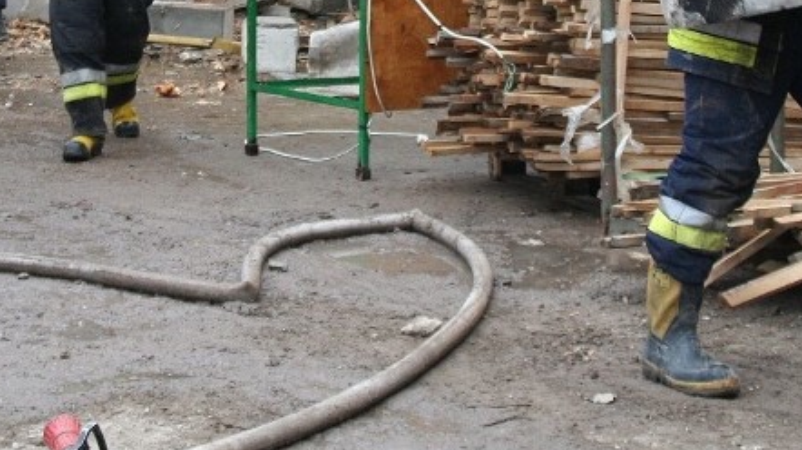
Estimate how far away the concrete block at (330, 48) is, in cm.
1042.2
